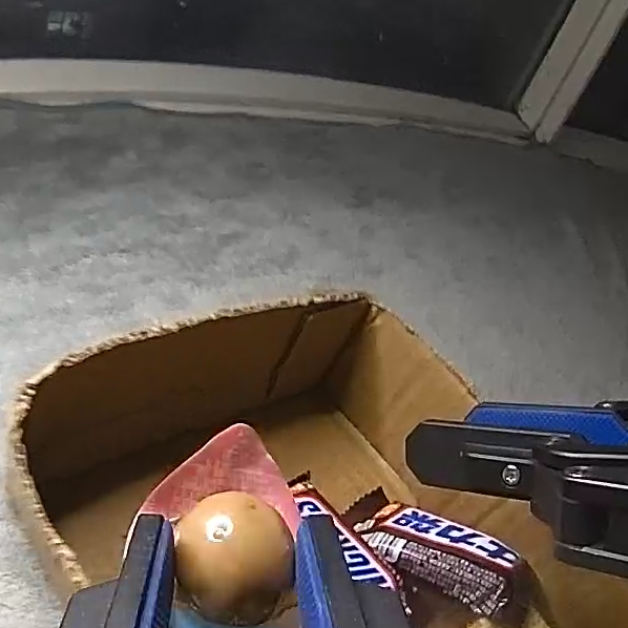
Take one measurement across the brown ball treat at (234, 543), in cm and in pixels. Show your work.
Physical span ≈ 2.6 cm
Edge pixels: (234, 492), (234, 624)
Apparent span = 624 - 492 = 132 px
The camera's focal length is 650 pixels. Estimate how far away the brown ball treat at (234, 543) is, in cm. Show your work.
Distance from the camera = focal length × physical span / apparent span = 650 × 2.6 / 132 = 12.8 cm
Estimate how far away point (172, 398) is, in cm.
24.4
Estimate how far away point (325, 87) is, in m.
0.59
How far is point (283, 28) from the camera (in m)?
0.53
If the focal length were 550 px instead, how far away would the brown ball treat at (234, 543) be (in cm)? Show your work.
Distance from the camera = focal length × physical span / apparent span = 550 × 2.6 / 132 = 10.8 cm
